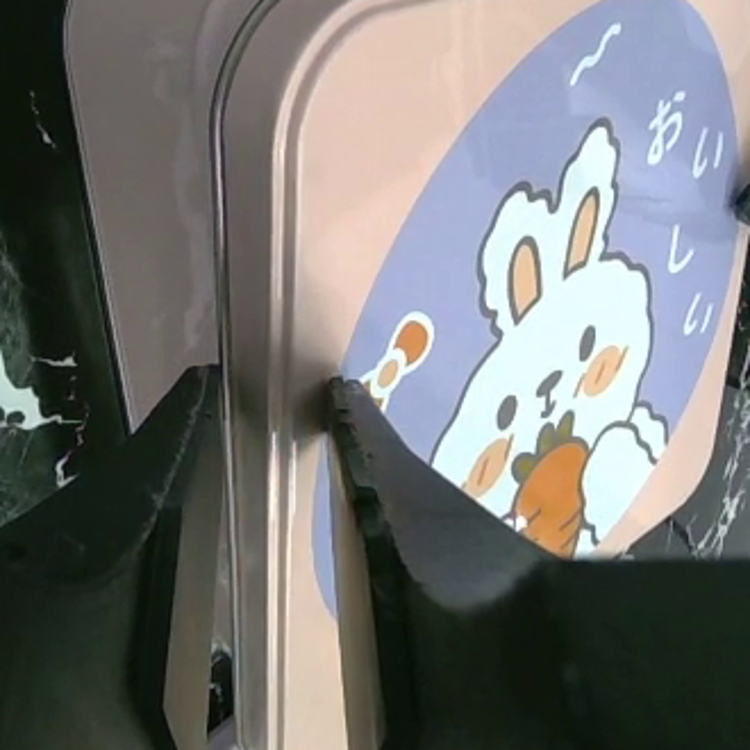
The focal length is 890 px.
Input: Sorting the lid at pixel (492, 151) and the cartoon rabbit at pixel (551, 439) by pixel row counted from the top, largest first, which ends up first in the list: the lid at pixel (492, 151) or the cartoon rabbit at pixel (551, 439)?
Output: the cartoon rabbit
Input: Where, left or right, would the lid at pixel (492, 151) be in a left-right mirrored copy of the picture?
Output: left
